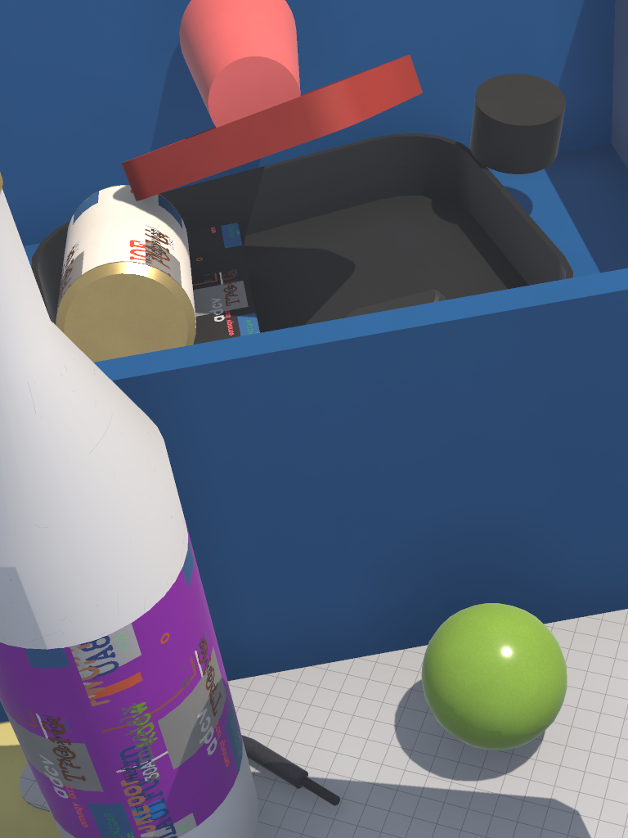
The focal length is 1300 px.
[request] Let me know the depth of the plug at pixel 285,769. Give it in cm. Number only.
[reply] 51.7
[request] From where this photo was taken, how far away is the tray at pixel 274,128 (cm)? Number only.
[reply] 61.9
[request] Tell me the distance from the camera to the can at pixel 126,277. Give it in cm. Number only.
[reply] 60.3
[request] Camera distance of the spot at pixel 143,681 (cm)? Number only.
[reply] 41.1
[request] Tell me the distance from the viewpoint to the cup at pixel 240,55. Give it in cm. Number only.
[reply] 67.2
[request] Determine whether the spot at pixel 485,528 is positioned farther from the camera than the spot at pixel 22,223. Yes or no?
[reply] no
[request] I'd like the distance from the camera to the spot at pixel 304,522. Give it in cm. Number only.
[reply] 51.0
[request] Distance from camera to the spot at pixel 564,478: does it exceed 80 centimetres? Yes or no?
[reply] no
